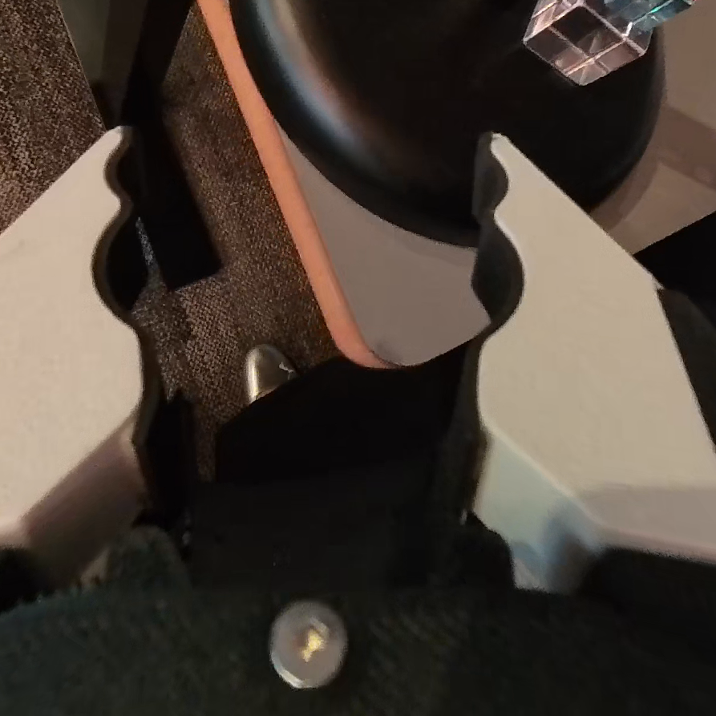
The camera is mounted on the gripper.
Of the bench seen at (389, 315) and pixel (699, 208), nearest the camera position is the bench seen at (389, 315).
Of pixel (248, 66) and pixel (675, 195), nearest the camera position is pixel (248, 66).
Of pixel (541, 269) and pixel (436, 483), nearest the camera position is pixel (541, 269).
